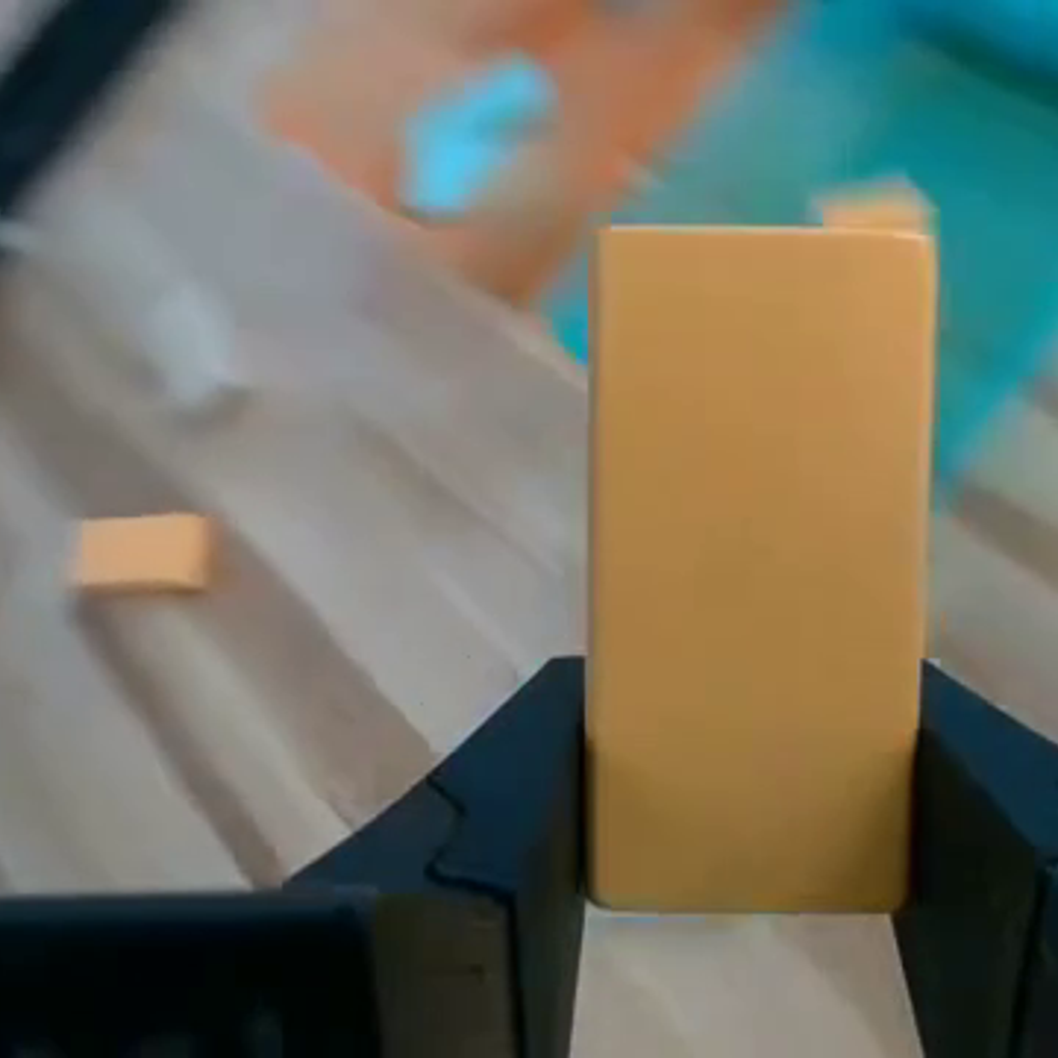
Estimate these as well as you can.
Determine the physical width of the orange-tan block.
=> 2.9 cm
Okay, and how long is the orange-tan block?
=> 6.0 cm
